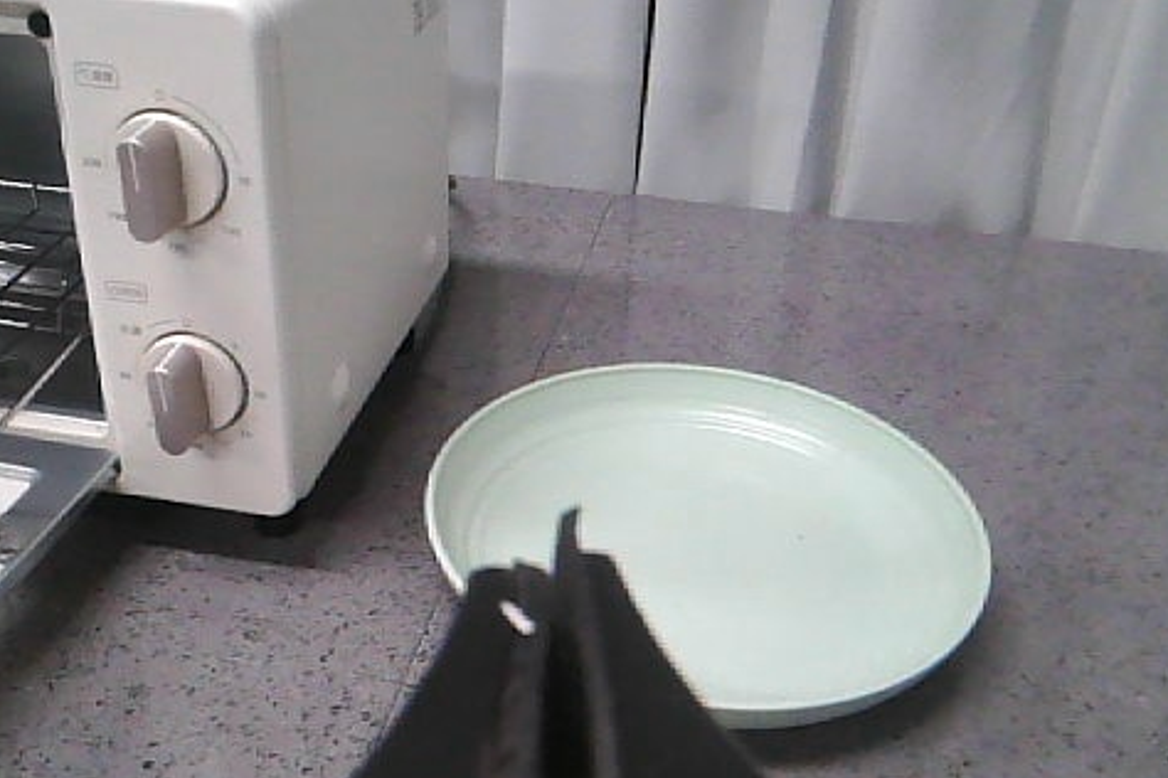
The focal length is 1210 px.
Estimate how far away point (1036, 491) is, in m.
0.493
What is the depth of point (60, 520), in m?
0.390
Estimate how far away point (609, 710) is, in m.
0.084
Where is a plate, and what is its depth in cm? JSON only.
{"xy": [802, 555], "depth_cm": 44.2}
